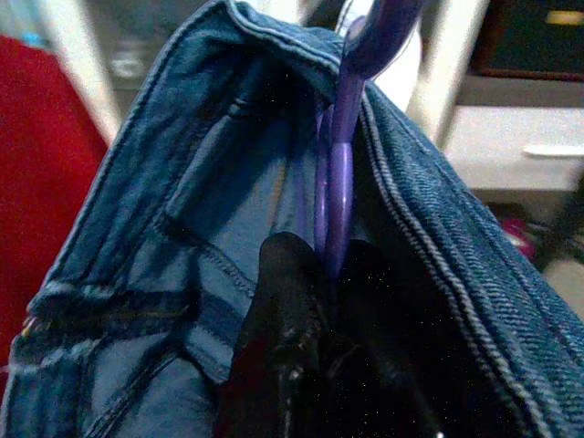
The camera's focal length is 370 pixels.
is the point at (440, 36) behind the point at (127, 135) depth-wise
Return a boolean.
true
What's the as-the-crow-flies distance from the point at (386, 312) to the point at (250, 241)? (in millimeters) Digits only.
75
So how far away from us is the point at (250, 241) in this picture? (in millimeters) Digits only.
133
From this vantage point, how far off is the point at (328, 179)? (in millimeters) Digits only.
77
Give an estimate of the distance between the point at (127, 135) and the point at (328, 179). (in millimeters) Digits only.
64
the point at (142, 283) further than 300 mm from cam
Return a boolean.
false
